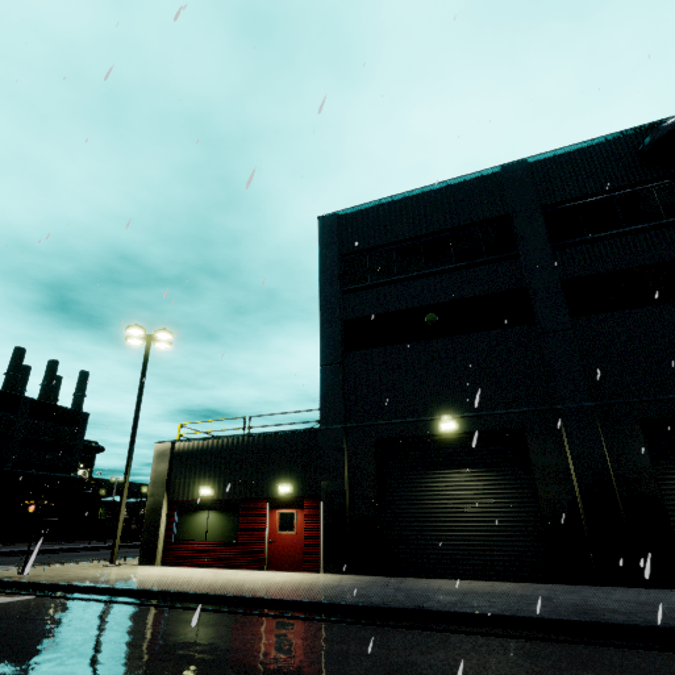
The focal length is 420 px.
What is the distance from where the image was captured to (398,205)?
1898 centimetres

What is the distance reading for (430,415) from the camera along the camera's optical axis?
15032mm

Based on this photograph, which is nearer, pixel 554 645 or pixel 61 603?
pixel 554 645

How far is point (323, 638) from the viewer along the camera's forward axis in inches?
279

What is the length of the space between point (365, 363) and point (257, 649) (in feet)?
36.5

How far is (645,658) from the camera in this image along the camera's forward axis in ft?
20.8

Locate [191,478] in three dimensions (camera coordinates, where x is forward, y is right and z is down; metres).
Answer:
(17.25, -6.19, 5.94)

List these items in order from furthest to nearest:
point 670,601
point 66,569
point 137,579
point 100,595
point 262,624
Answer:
point 66,569
point 137,579
point 100,595
point 670,601
point 262,624

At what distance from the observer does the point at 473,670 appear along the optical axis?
18.6ft

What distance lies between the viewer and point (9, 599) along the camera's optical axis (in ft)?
33.8

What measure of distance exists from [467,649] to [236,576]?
8669 mm

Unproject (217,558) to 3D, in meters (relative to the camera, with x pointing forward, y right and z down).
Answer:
(15.57, -4.58, 8.41)

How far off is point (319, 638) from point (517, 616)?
3.59 m

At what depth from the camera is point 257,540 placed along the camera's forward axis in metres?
15.3

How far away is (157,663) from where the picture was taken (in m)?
5.66

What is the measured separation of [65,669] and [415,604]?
6.34m

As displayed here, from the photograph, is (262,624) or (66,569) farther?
(66,569)

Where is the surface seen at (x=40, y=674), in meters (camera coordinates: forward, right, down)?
(5.15, -3.88, 4.39)

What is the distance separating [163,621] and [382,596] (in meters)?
4.75

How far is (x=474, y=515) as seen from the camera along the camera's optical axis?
13.7 meters

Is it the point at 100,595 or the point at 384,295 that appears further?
the point at 384,295

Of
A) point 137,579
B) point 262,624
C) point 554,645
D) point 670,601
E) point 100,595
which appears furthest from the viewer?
point 137,579

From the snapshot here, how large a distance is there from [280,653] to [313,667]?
2.81 ft
